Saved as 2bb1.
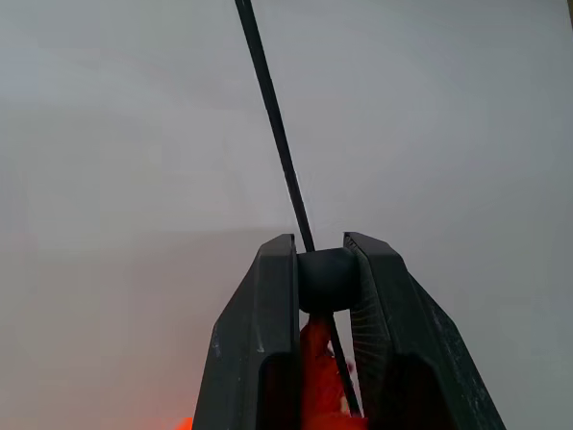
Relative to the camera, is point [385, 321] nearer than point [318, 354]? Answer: Yes
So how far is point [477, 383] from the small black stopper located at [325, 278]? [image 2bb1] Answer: ~36mm
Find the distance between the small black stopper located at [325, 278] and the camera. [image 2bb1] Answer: ~85mm
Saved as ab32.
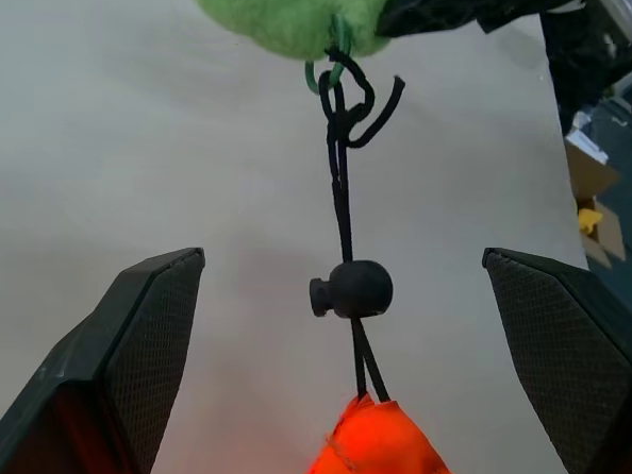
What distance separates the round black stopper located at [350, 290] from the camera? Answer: ~96mm
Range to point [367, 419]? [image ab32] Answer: ~94mm
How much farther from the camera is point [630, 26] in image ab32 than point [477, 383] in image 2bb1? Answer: 89mm
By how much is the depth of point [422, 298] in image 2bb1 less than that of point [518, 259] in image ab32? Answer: 21mm
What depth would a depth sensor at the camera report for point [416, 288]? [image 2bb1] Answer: ~74mm
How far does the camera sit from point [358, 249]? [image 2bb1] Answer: ~90mm
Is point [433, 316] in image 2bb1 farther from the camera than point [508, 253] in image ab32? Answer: No
